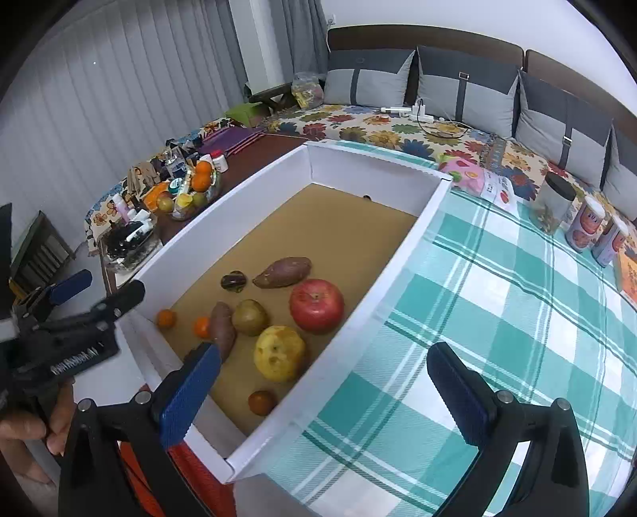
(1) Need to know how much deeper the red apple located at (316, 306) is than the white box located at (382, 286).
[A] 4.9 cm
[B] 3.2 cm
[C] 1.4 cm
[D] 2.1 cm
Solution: [A] 4.9 cm
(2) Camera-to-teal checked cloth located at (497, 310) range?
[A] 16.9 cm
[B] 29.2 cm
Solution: [B] 29.2 cm
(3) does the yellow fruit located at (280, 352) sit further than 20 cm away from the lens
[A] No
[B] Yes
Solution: [B] Yes
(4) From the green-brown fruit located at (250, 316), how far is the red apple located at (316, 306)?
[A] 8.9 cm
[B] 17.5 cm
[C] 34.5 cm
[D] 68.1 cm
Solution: [A] 8.9 cm
